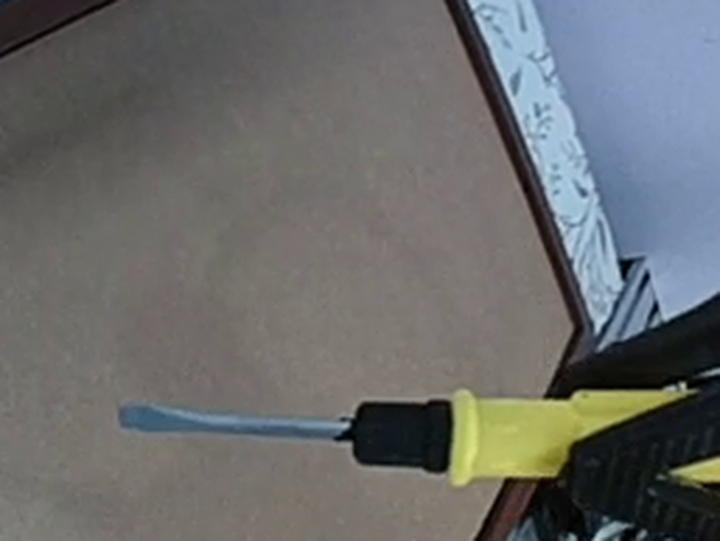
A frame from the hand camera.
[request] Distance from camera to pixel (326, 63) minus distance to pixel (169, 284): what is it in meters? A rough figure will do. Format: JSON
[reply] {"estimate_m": 0.10}
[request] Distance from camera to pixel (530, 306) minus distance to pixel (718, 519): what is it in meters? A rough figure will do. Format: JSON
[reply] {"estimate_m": 0.38}
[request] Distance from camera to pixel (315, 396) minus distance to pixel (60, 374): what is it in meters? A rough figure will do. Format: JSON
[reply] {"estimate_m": 0.10}
